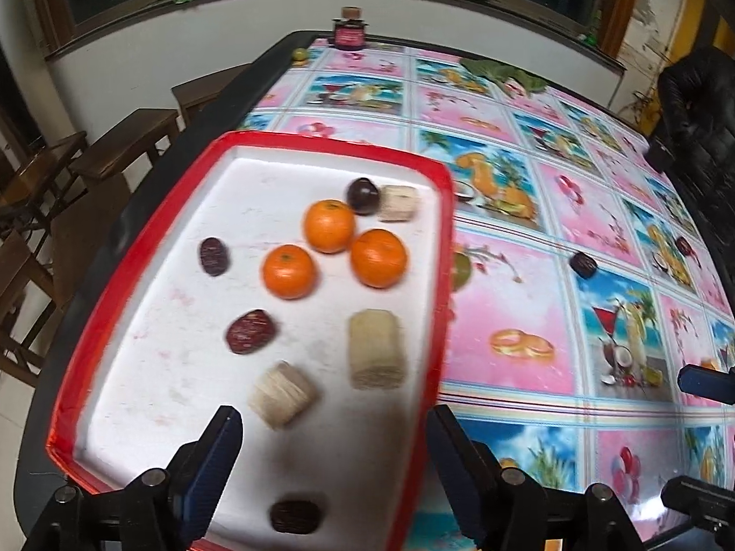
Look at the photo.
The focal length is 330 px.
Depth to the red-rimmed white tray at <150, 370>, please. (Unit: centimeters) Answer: 18.5 cm
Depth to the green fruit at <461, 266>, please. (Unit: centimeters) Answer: 20.8 cm
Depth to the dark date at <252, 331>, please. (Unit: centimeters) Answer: 18.1 cm
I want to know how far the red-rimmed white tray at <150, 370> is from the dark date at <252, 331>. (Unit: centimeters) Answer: 7.5 cm
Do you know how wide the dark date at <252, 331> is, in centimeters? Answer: 2.1 cm
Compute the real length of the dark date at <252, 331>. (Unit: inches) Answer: 1.2 in
